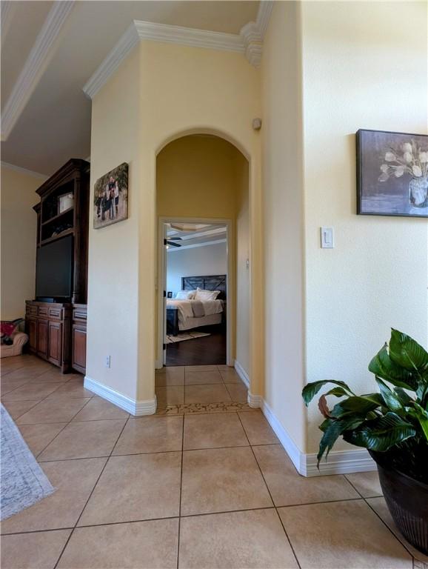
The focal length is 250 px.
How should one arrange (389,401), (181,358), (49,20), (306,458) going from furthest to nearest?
(181,358) > (49,20) > (306,458) > (389,401)

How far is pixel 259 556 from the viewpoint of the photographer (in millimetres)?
989

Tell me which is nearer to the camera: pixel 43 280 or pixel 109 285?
pixel 109 285

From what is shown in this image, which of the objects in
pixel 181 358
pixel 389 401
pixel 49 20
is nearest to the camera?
pixel 389 401

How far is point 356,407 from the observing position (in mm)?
1072

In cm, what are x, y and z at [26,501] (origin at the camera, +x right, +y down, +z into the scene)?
(-93, 108, 125)

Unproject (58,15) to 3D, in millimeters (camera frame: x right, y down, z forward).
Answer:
(-1255, -2161, 2021)

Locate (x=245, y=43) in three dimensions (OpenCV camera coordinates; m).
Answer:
(0.28, -2.13, 2.22)

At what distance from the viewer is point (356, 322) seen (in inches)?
58.1

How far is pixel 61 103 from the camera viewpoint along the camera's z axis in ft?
9.46

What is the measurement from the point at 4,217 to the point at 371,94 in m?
5.35

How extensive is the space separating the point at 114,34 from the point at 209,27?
80 centimetres

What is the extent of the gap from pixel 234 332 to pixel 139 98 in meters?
2.77

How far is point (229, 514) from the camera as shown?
1.17 meters

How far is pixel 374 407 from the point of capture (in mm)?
1067

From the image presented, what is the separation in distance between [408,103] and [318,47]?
0.65 m

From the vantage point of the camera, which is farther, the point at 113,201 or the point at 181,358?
the point at 181,358

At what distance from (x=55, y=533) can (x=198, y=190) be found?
3402 millimetres

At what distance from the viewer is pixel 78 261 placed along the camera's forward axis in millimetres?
3125

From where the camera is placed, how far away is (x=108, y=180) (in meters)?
2.42

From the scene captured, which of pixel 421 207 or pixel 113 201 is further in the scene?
pixel 113 201

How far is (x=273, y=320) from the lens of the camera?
6.42 feet

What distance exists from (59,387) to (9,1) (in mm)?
3437
